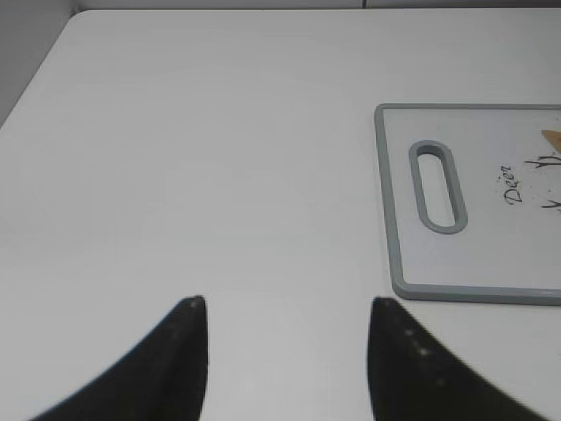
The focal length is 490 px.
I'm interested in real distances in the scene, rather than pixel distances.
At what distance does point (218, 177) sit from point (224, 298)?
0.418 feet

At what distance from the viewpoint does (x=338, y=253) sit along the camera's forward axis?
39.9 centimetres

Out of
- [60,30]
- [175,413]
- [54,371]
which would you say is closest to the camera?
[175,413]

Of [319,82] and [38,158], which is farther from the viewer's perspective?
[319,82]

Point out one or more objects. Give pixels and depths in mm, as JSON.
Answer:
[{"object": "board", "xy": [486, 289], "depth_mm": 368}]

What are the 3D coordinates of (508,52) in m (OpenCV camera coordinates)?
(0.261, -0.181, 0.565)

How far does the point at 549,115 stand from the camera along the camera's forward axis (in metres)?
0.486

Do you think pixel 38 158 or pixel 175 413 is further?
pixel 38 158

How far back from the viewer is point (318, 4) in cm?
64.4

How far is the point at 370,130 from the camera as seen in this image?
19.31 inches

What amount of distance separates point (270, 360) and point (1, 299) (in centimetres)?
21.4

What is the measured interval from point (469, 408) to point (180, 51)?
1.905 ft

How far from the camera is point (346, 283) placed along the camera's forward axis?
1.251 feet

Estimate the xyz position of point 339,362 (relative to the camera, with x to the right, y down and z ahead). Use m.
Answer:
(0.041, 0.105, 0.342)

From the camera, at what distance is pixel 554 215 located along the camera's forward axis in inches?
16.11

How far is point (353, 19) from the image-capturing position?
0.622 meters

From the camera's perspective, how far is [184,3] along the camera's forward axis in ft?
2.126
